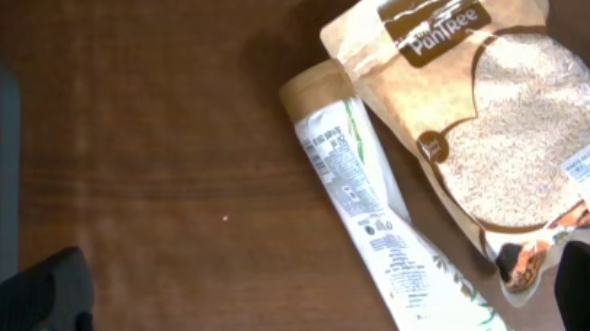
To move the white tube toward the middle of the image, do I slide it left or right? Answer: left
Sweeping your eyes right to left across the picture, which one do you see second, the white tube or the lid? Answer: the lid
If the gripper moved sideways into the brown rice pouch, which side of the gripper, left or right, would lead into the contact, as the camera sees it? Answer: right
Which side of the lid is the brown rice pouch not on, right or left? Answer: left
